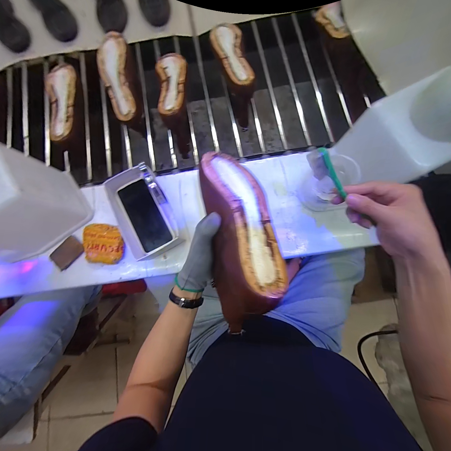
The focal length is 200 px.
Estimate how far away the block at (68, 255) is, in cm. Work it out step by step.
Edges: (54, 265), (80, 241)
Real size ~ 7.9 cm
Apparent size = sqrt((80 - 54)**2 + (265 - 241)**2) = 35 px
Distance = focal length * real size / apparent size = 200 * 7.9 / 35 = 45.1 cm
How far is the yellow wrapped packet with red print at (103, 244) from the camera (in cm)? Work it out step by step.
Edges: (82, 244), (124, 244)
Real size ~ 9.4 cm
Apparent size = 124 - 82 = 42 px
Distance = focal length * real size / apparent size = 200 * 9.4 / 42 = 44.8 cm
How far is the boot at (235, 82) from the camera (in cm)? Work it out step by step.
Edges: (214, 27), (248, 127)
Real size ~ 28.8 cm
Apparent size = sqrt((248 - 214)**2 + (127 - 27)**2) = 106 px
Distance = focal length * real size / apparent size = 200 * 28.8 / 106 = 54.3 cm
